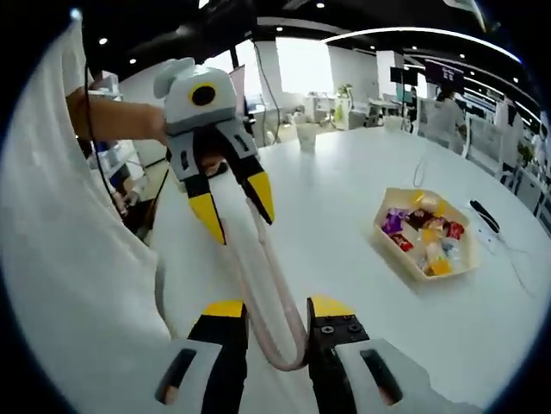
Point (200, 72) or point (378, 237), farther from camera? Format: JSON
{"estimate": "point (378, 237)"}
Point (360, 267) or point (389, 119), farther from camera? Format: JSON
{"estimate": "point (389, 119)"}
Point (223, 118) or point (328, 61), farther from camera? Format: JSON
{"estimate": "point (328, 61)"}
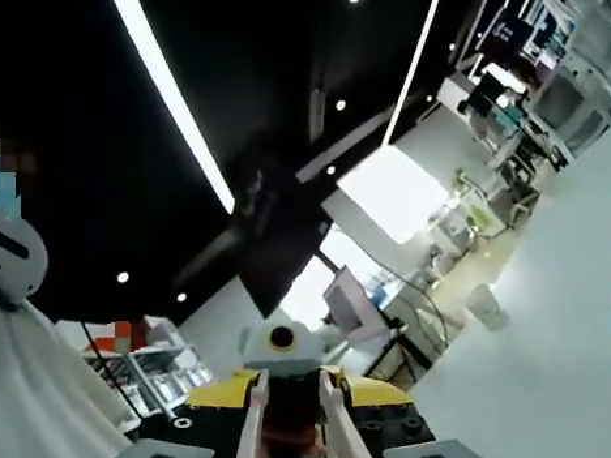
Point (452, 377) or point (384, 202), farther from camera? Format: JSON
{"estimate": "point (384, 202)"}
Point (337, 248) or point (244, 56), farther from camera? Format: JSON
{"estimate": "point (337, 248)"}
